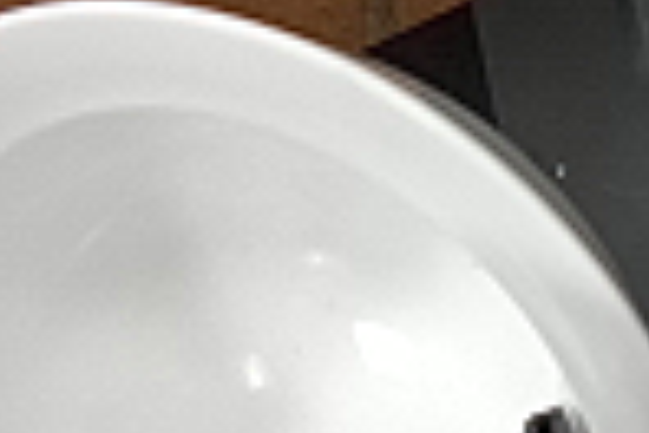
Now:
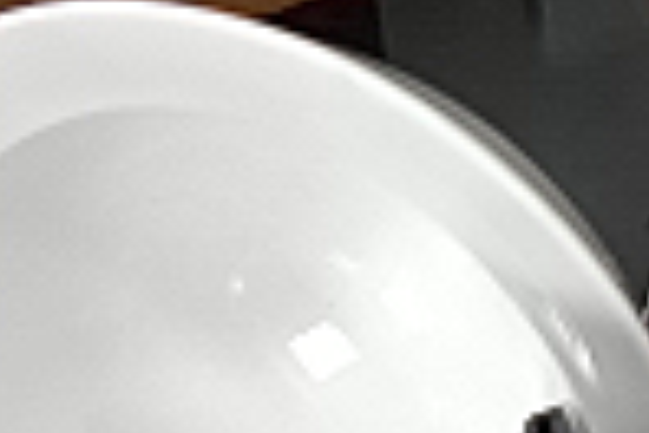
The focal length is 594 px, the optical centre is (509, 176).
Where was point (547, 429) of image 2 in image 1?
on the gripper
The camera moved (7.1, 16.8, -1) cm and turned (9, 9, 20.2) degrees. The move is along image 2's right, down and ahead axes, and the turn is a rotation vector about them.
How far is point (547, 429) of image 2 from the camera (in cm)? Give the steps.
In image 1: it moves with the camera, so can't triangulate
Depth ≈ 11.9 cm
